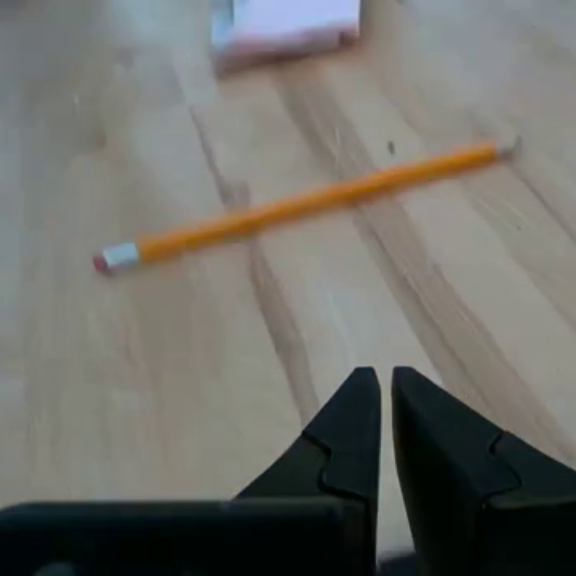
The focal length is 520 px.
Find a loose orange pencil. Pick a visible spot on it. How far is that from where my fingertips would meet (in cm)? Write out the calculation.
Where the fingertips would meet: pixel (378, 384), depth ≈ 11.0 cm
Loose orange pencil: pixel (312, 202), depth ≈ 22.0 cm
Ahead = object depth - fingertip depth = 22.0 - 11.0 = 11.0 cm
Right of the fingertips ≈ -1.8 cm
Down from the fingertips ≈ -5.8 cm
Straight-line distance = √(ahead² + right² + down²) = √(11.0² + (-1.8)² + (-5.8)²) = 12.6 cm
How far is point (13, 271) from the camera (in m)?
0.229
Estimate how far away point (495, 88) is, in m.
0.248
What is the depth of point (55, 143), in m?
0.280
